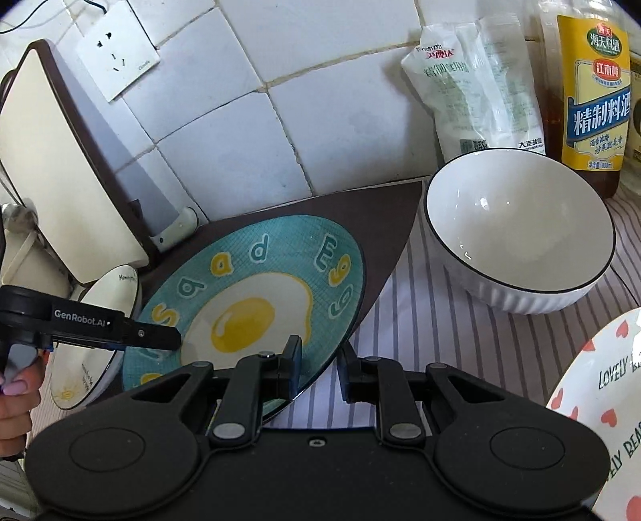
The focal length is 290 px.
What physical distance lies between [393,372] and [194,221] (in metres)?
0.301

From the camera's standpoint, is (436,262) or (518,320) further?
(436,262)

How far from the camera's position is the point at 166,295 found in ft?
0.763

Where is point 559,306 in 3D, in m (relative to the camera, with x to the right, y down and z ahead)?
(0.114, 0.014, 0.105)

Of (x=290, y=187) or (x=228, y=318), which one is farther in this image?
(x=290, y=187)

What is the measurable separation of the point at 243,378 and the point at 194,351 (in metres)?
0.131

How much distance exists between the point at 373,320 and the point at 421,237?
0.077m

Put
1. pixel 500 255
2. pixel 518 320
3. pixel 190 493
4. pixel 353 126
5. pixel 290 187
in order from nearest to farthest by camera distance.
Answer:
pixel 190 493 < pixel 518 320 < pixel 500 255 < pixel 353 126 < pixel 290 187

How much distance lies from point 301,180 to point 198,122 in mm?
123

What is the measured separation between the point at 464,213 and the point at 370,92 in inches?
5.21

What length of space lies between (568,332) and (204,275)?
0.916ft

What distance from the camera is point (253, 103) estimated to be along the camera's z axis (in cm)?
23.2

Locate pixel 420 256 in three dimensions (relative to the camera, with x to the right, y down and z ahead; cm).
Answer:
(7.4, -1.5, 20.5)

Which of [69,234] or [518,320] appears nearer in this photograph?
[518,320]

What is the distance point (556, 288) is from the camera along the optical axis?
0.473ft

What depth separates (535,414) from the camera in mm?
52

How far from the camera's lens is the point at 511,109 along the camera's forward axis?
164mm

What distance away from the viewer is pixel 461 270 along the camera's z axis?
0.418 ft

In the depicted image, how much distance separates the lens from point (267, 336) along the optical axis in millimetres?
184

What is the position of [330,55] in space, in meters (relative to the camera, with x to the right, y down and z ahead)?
(0.011, -0.179, 0.190)

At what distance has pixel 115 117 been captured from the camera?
0.780 ft

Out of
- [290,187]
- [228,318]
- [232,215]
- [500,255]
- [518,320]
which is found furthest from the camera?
[232,215]

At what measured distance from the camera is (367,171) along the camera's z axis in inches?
10.89
